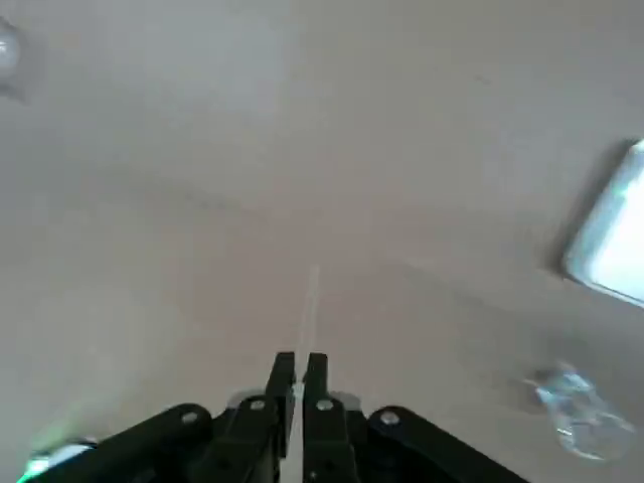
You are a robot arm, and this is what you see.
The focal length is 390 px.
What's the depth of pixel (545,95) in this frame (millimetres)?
About 373 millimetres.
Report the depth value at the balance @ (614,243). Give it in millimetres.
It's roughly 374 millimetres from the lens.
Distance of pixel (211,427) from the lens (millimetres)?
Pixel (211,427) sits about 108 millimetres away.
